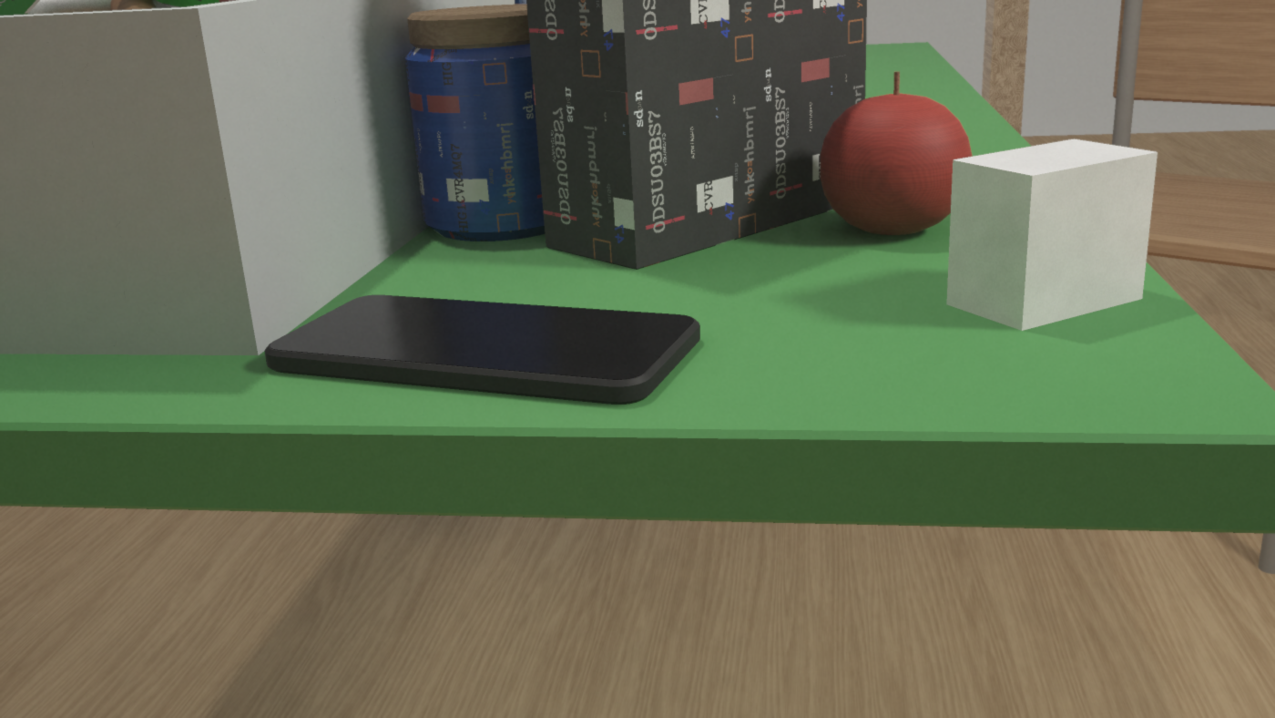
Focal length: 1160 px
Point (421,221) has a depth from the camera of 0.6m.
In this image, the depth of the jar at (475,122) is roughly 0.5m.
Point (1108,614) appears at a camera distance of 1.5m.
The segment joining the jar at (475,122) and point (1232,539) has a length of 1.6m.
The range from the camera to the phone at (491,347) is 0.4m.
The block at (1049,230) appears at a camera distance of 0.4m.
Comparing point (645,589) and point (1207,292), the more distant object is point (1207,292).
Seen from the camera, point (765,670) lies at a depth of 1.5m.
